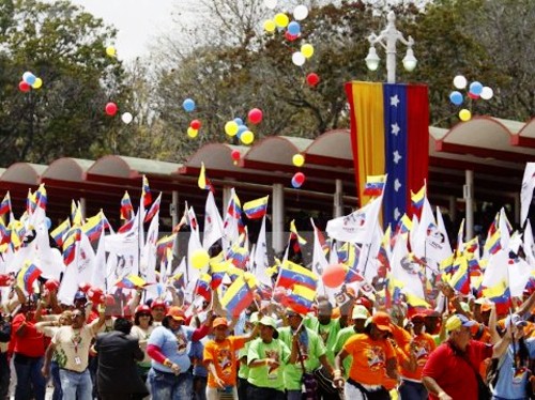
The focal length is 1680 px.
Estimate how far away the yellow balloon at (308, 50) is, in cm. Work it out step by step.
Opposite edges: (307, 43), (307, 58)
Actual size ≈ 30.2 cm
Size in the image = 58 - 43 = 15 px
Distance = focal length · actual size / size in the image = 1680 · 30.2 / 15 = 3382.4 cm
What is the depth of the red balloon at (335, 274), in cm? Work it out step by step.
Opposite edges: (321, 275), (346, 275)
Actual size ≈ 27.0 cm
Size in the image = 346 - 321 = 25 px
Distance = focal length · actual size / size in the image = 1680 · 27.0 / 25 = 1814.4 cm
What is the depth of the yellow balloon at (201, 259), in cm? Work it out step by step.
Opposite edges: (200, 248), (200, 270)
Actual size ≈ 24.3 cm
Size in the image = 270 - 248 = 22 px
Distance = focal length · actual size / size in the image = 1680 · 24.3 / 22 = 1855.6 cm
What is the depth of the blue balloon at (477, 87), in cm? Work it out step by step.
Opposite edges: (469, 85), (482, 91)
Actual size ≈ 28.4 cm
Size in the image = √((482 - 469)² + (91 - 85)²) = 14 px
Distance = focal length · actual size / size in the image = 1680 · 28.4 / 14 = 3408.0 cm
